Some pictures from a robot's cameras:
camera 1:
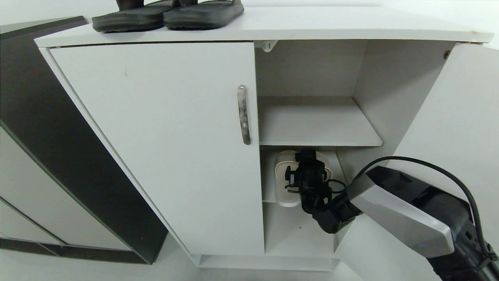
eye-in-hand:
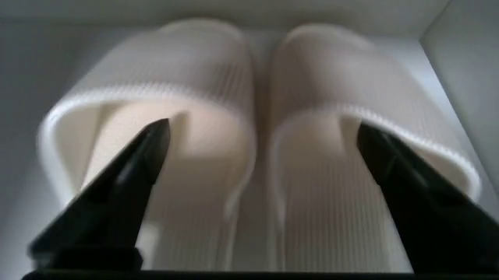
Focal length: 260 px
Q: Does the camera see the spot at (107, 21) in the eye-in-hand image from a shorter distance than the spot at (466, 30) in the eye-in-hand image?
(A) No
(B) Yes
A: A
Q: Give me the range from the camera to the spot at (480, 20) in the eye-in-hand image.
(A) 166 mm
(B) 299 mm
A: A
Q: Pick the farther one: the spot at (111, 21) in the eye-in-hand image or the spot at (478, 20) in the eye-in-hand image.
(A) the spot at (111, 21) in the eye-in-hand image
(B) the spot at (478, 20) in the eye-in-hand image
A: A
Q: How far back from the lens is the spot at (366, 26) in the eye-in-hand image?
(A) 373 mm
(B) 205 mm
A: B
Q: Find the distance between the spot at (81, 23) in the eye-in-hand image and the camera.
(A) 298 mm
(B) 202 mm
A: B
